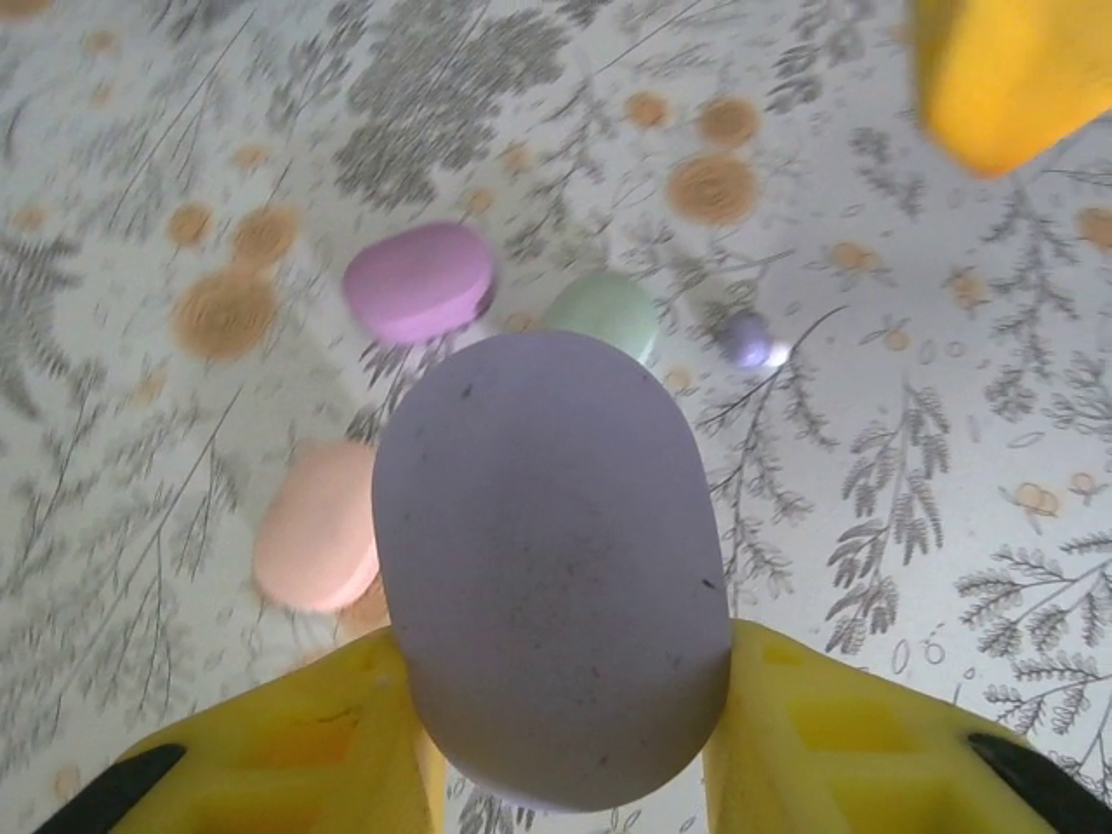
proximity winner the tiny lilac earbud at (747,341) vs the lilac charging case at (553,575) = lilac charging case
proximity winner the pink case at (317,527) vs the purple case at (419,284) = pink case
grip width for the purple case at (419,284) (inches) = 2
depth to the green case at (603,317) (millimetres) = 248
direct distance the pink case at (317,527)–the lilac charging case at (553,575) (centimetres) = 17
